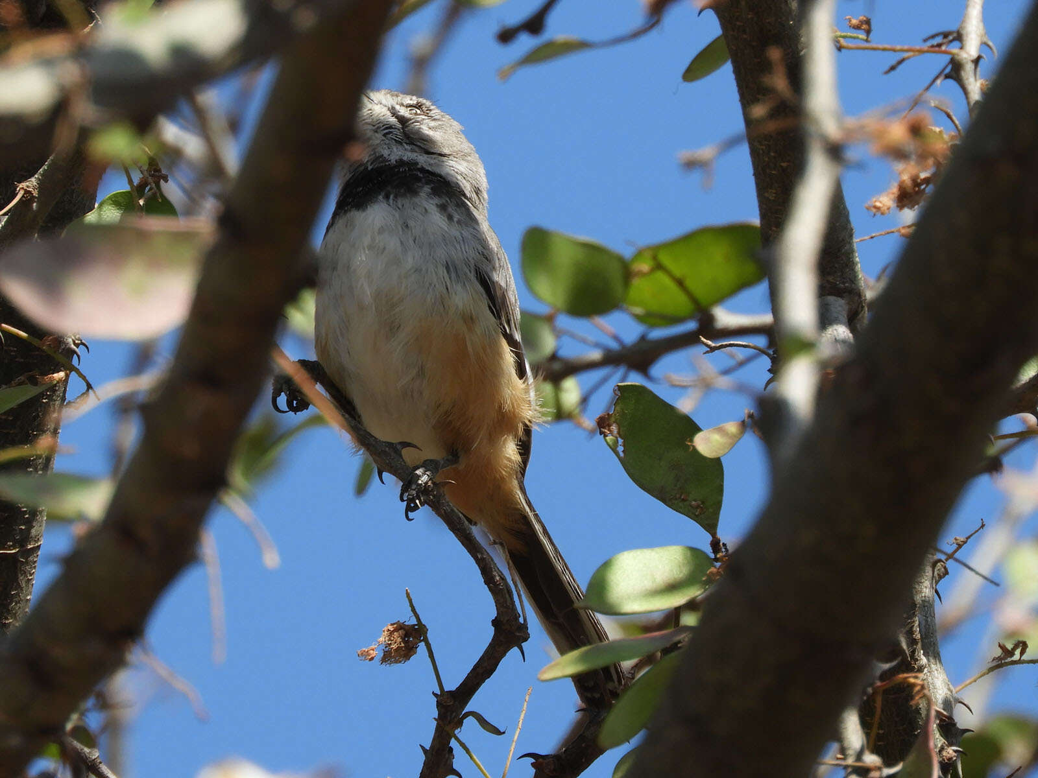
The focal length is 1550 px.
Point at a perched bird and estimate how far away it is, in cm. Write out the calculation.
Pixel: (440, 343)
Opposite edges: (361, 103), (590, 705)
Span in pixels = sqrt((590 - 361)^2 + (705 - 103)^2) = 644 px
Real span ≈ 12.3 cm
Depth = focal length * real span / span in pixels = 1550 * 12.3 / 644 = 29.6 cm
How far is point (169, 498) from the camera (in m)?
0.161
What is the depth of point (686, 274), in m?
0.217
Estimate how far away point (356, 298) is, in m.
0.287
